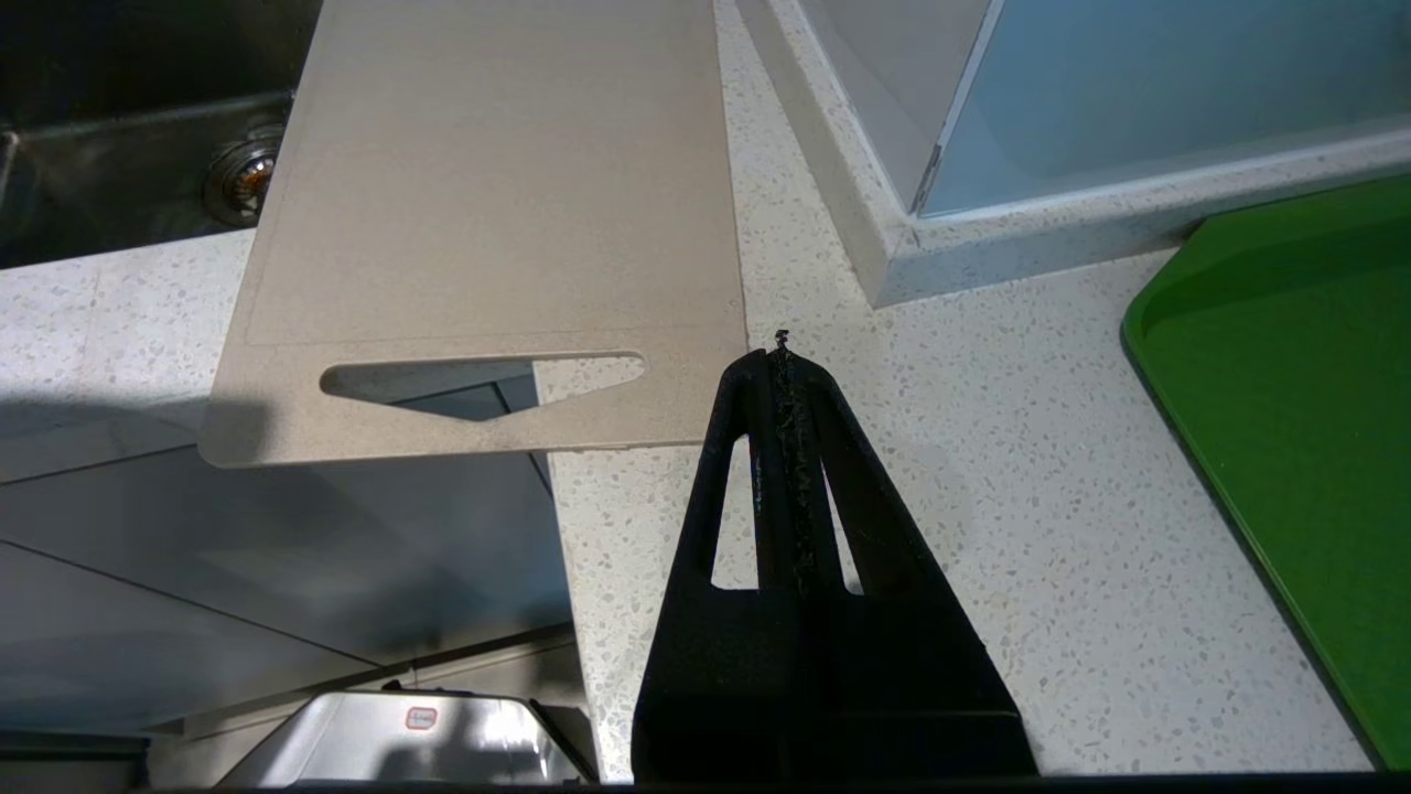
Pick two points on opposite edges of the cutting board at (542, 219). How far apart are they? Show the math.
Actual size ≈ 25.4 cm
Endpoints: (257, 234), (732, 210)
Size in the image = √((732 - 257)² + (234 - 210)²) = 476 px
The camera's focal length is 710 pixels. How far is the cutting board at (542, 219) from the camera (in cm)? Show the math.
Distance = focal length × actual size / size in the image = 710 × 25.4 / 476 = 37.9 cm
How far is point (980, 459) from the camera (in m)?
0.327
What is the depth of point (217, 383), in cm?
33.7
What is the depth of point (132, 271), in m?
0.370
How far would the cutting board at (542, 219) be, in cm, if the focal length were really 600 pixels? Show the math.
Distance = focal length × actual size / size in the image = 600 × 25.4 / 476 = 32.0 cm
